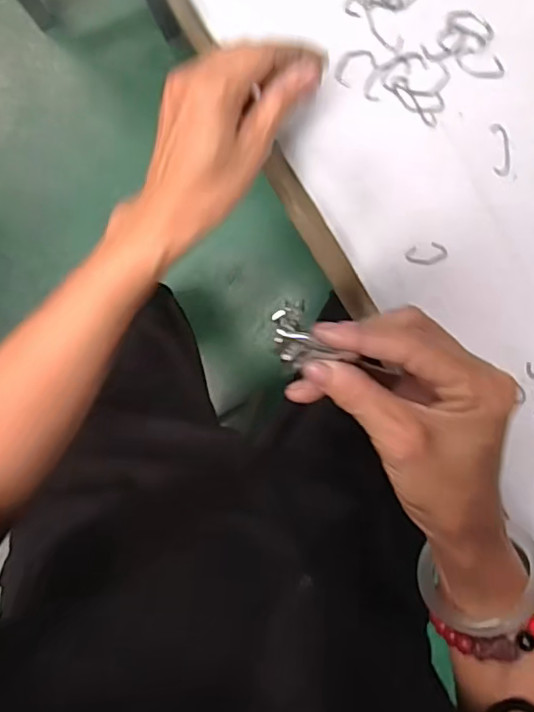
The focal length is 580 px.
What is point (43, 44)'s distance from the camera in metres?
1.154

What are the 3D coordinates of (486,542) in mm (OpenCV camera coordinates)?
(99, 83, 258)

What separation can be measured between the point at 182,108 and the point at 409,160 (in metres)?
0.167

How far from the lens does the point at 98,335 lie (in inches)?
12.82

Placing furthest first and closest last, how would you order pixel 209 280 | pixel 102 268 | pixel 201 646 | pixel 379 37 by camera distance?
pixel 209 280, pixel 379 37, pixel 102 268, pixel 201 646

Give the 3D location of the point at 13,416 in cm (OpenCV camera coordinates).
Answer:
(-13.0, 3.0, 31.5)

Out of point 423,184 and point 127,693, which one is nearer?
point 127,693

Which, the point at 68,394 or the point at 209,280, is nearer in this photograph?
the point at 68,394

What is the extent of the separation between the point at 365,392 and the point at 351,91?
0.239m

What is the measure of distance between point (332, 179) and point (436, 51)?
0.116 m

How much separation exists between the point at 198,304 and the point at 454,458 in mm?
942

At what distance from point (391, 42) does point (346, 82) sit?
0.140 ft

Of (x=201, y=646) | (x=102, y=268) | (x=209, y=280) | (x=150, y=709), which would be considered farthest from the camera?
(x=209, y=280)

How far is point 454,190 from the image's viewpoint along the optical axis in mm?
385

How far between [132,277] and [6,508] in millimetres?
137

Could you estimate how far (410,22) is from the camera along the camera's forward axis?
37.8 centimetres

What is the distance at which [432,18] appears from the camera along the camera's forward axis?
0.377m

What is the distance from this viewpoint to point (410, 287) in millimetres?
388

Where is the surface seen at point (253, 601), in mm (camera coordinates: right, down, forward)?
(-6, 126, 311)

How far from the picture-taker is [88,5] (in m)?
1.165

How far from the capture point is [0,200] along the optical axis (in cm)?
118.0

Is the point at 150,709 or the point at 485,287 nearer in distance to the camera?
the point at 150,709

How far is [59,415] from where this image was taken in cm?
33.1
